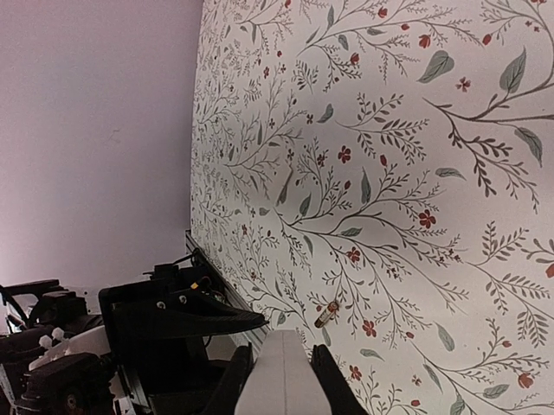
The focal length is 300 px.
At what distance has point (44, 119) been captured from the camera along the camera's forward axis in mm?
564

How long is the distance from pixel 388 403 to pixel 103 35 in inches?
36.43

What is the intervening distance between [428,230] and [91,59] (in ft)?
2.668

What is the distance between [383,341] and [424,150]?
173mm

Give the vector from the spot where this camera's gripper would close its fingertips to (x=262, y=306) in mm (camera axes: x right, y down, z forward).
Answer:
(-26, 105, 354)

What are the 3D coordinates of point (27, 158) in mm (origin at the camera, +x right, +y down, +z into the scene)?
(-641, -122, 559)

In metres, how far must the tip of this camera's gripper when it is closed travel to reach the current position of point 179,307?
0.113

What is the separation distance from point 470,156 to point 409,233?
3.06 inches

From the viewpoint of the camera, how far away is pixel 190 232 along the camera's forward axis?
828mm

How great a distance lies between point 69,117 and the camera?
59.9 cm

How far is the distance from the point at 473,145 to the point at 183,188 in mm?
758

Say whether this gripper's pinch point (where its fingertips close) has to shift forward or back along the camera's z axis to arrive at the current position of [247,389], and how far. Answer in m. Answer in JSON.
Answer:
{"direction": "back", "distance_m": 0.026}

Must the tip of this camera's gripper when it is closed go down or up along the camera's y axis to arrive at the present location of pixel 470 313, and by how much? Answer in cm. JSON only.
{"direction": "down", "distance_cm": 2.3}

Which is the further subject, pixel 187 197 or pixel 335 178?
pixel 187 197

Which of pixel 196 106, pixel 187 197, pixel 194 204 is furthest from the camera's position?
pixel 187 197

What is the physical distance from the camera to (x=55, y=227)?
63.6cm

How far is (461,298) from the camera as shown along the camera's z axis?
177 millimetres

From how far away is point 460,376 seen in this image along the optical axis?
17.2 centimetres

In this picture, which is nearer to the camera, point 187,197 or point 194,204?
point 194,204

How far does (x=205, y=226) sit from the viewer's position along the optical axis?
26.66 inches

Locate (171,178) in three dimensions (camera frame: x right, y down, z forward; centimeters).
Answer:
(-29.6, -7.8, 78.5)

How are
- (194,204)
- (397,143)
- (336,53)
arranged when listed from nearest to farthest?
(397,143) < (336,53) < (194,204)

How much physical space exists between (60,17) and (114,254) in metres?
0.676

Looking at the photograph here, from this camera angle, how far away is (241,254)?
50.2cm

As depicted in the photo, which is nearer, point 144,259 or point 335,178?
point 335,178

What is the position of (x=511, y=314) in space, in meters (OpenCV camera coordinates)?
(0.152, 0.071, 0.143)

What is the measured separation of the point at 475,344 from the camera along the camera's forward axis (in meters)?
0.164
